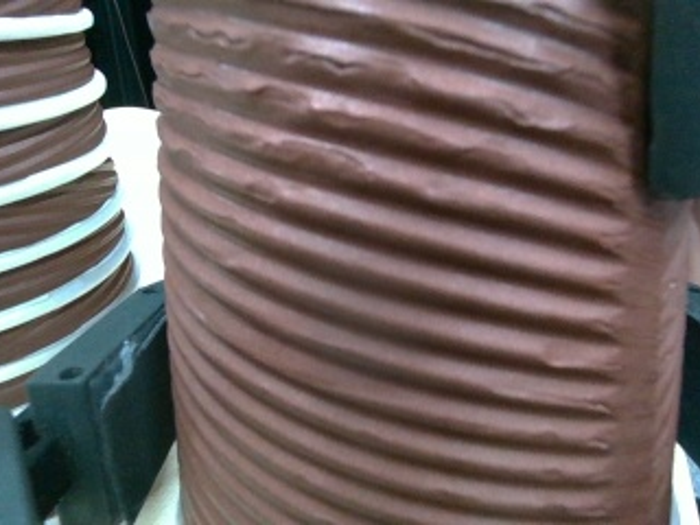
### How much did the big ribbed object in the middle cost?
I can't tell its price from the photo.

### What is the distance between the camera and the surface at <55, 383>?
0.063 m

### Is the surface at <97, 311> farther from the camera than the held cup at <3, 219>? Write 1 for yes and 0 for no.
1

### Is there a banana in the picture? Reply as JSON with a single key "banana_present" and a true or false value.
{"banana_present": false}

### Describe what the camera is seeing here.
A brown, ribbed paper cup fills most of the view, with black gripper parts on either side of it. To the left is a stack of similar brown cups with white rims.

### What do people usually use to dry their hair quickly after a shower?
A hair dryer

### What's the camera depth reading for the surface at <370, 329>?
0.052 m

